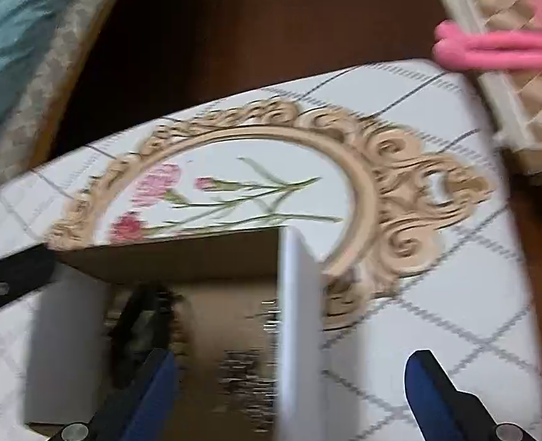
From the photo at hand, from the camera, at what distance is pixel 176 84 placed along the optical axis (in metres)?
1.129

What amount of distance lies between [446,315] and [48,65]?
74.2cm

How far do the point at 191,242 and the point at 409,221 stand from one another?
0.134 meters

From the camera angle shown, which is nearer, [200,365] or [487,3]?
[200,365]

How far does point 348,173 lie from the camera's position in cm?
26.3

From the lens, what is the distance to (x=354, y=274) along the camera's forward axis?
23.1 cm

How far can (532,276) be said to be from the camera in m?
0.562

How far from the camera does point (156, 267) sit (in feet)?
0.786

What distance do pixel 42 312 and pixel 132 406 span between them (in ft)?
0.590

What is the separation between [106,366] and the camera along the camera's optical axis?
25.8 centimetres

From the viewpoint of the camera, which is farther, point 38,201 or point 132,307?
point 38,201

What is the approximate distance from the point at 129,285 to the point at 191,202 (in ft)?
0.264

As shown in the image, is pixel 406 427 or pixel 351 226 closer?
pixel 406 427

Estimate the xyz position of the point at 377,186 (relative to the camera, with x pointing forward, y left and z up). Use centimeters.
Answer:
(25.1, -7.1, 2.4)

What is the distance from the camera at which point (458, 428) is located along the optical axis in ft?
0.234

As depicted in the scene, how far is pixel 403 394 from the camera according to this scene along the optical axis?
0.190m

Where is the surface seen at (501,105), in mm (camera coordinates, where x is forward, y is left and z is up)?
(505, -355, 188)
